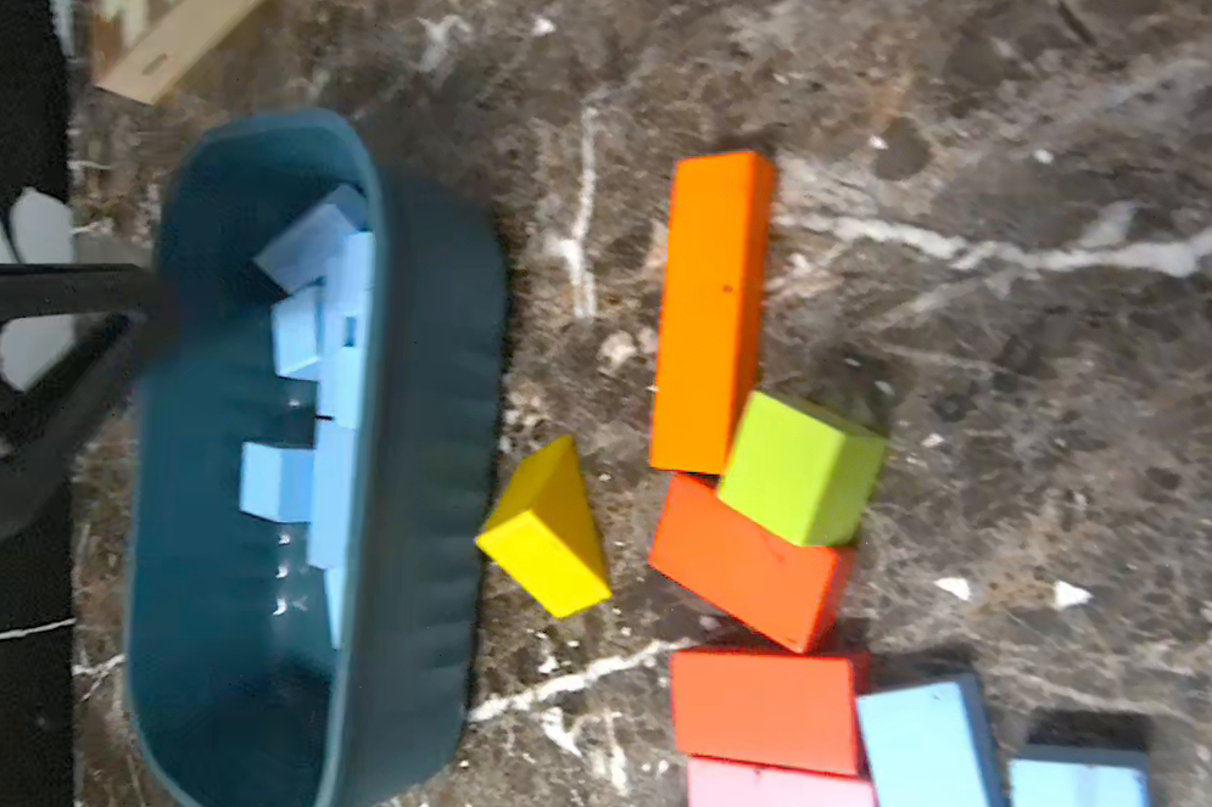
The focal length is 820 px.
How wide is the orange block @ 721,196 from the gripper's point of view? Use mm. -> It's about 31 mm across.
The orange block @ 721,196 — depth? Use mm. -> The camera is 244 mm from the orange block @ 721,196.
